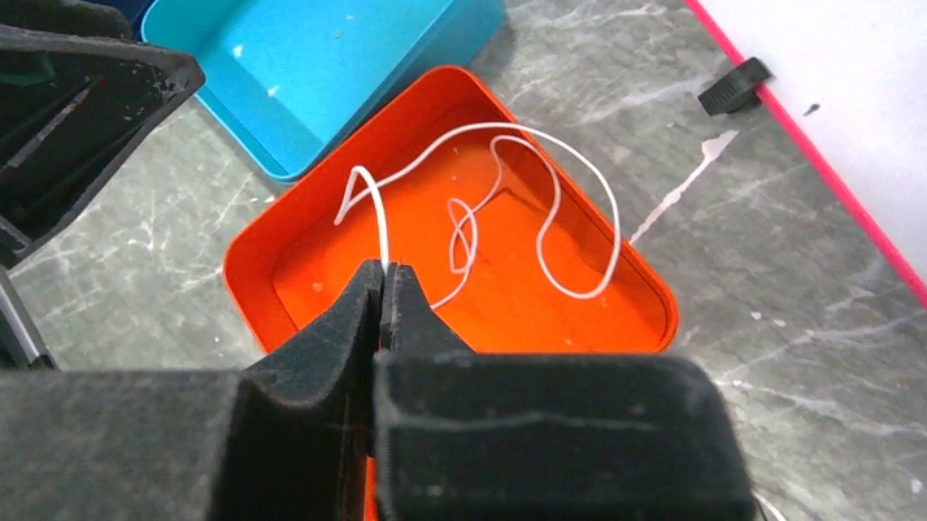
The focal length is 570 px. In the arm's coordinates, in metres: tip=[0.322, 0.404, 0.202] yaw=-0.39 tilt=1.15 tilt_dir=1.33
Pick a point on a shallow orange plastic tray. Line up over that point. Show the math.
Shallow orange plastic tray: at (296, 255)
Spot straight below the gripper: (506, 319)
Error right in the image ≈ -0.137 m
Error up in the image ≈ 0.043 m
Image right, in the arm's axes = (cos(yaw), sin(yaw)) = (cos(-0.39), sin(-0.39)) = (0.925, -0.380)
Image up, in the arm's axes = (-sin(yaw), cos(yaw)) = (0.380, 0.925)
Move = error right · image right + error up · image up = -0.137 · (0.925, -0.380) + 0.043 · (0.380, 0.925) = (-0.110, 0.092) m
Target = tip + move = (0.322, 0.404) + (-0.110, 0.092) = (0.212, 0.496) m
Length of the move = √((-0.110)² + 0.092²) = 0.143 m
Already lined up (within 0.02 m)? 0.143 ≥ 0.02, so no
